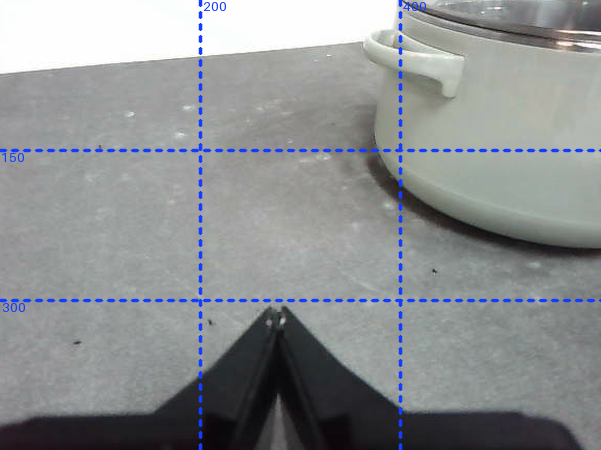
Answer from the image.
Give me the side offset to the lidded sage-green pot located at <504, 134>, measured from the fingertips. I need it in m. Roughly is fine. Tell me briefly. Something like 0.13 meters to the right.
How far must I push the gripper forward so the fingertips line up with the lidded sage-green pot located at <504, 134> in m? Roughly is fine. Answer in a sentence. I'd say 0.16 meters.
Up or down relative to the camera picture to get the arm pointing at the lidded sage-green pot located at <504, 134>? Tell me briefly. Up, in the image.
